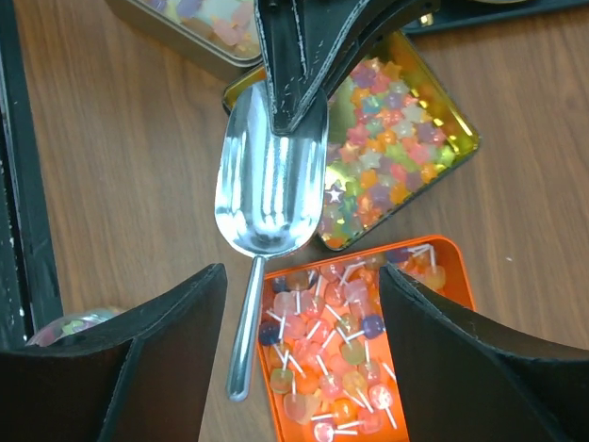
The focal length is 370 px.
What is the depth value of the orange tray near column 459, row 269, in centimetres? A rough figure will do. 31
Give me the depth of point column 401, row 102. Answer in centimetres. A rough figure will do. 36
Quick one: depth of the gold tin near column 464, row 137, in centimetres? A rough figure will do. 35
which of the metal scoop near column 273, row 198 and point column 156, row 351 does the camera see from farther away metal scoop near column 273, row 198
What's the distance to point column 404, row 256 from the camera position, in centimetres? A rough figure will do. 35
I want to know how far point column 207, row 203 is from the camera. Answer in centimetres. A rough figure will do. 36
